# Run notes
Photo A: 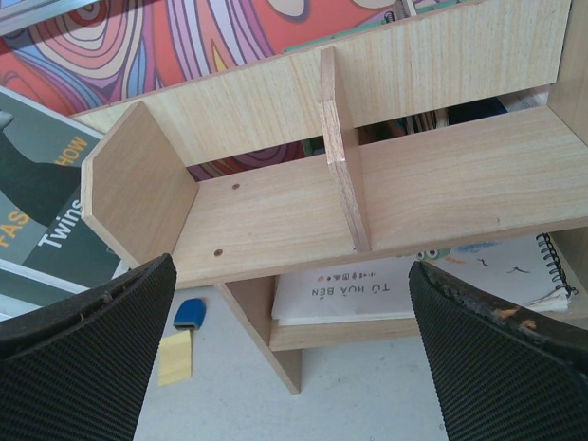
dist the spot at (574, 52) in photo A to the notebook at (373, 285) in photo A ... 10 inches
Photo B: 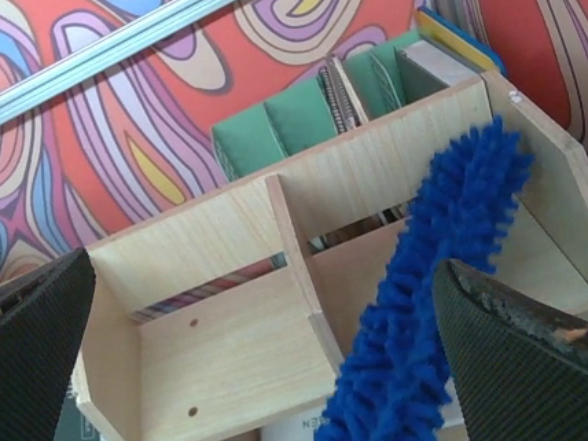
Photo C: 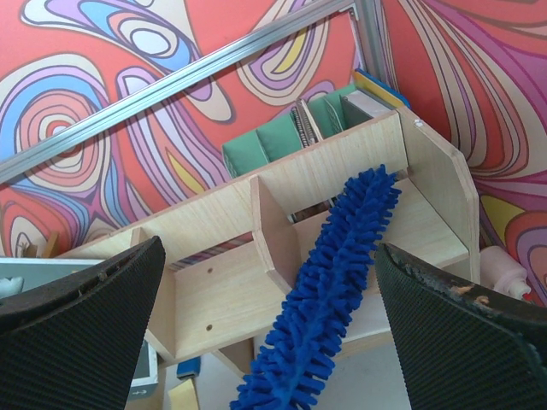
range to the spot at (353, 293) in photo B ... 18 inches
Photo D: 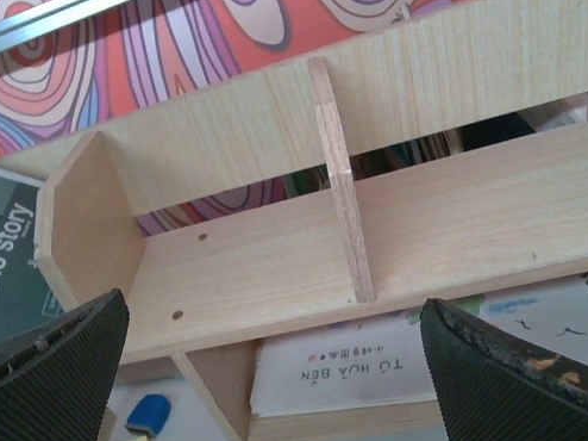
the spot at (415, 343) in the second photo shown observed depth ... 13 inches
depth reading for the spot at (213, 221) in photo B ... 18 inches
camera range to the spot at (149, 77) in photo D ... 26 inches
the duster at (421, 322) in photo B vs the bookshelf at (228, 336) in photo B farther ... the bookshelf
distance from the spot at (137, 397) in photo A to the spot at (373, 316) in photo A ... 12 inches
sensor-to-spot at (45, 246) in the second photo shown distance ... 33 inches
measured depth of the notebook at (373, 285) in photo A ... 16 inches
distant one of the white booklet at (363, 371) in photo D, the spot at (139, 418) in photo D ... the spot at (139, 418) in photo D
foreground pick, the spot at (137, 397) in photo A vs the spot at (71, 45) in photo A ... the spot at (137, 397) in photo A
